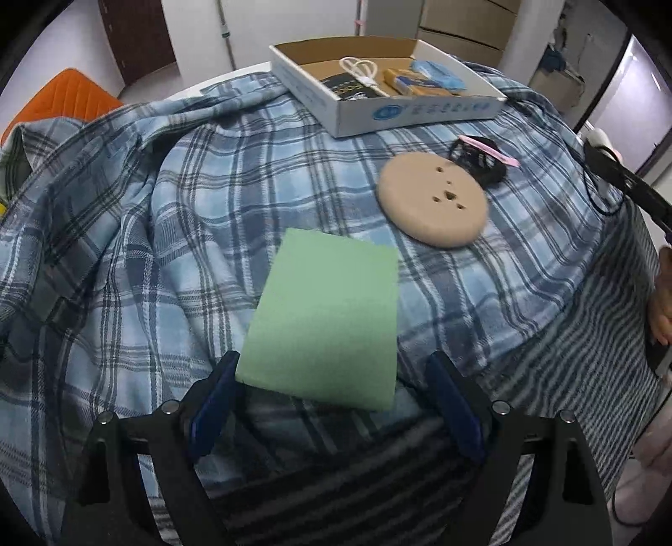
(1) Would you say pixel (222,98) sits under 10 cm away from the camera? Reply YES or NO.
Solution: NO
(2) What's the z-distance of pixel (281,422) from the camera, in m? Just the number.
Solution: 0.110
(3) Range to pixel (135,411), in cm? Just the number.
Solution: 10.1
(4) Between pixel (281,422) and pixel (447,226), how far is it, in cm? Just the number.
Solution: 14.4
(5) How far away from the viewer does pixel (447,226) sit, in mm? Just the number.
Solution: 145
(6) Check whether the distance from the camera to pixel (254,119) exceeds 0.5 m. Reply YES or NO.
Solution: NO
